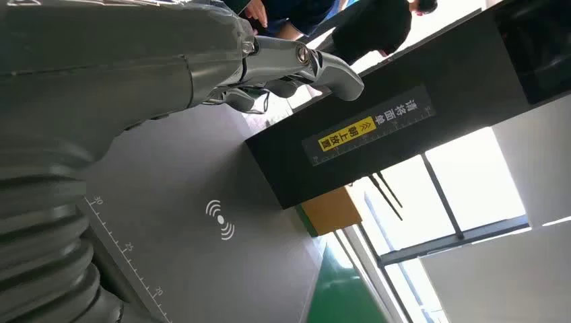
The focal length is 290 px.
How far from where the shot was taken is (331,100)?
1.514ft
